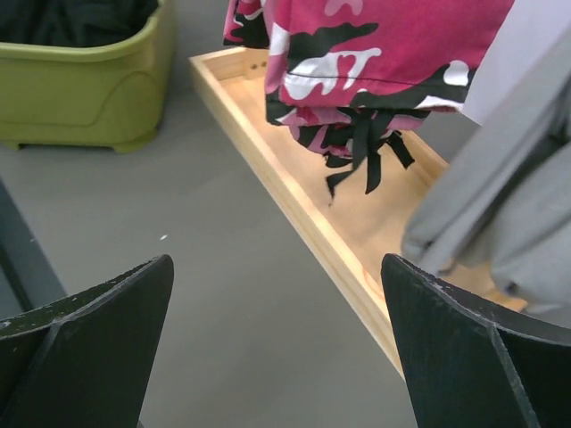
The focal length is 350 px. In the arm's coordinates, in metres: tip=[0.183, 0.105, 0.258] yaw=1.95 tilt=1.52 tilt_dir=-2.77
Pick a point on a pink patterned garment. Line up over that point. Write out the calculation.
Pink patterned garment: pixel (359, 69)
Where the gripper would land: (246, 386)
Error right in the picture ≈ 0.055 m
Error up in the picture ≈ 0.151 m
Picture right, in the arm's axes = (cos(yaw), sin(yaw)) = (cos(1.95), sin(1.95)) = (-0.370, 0.929)
Picture up, in the arm's axes = (-sin(yaw), cos(yaw)) = (-0.929, -0.370)
Move = error right × picture right + error up × picture up = 0.055 × (-0.370, 0.929) + 0.151 × (-0.929, -0.370) = (-0.161, -0.005) m
Goal = tip + move = (0.183, 0.105) + (-0.161, -0.005) = (0.022, 0.100) m
Length of the move = √((-0.161)² + (-0.005)²) = 0.161 m
Lined up before moving (within 0.02 m)? 0.161 ≥ 0.02, so no
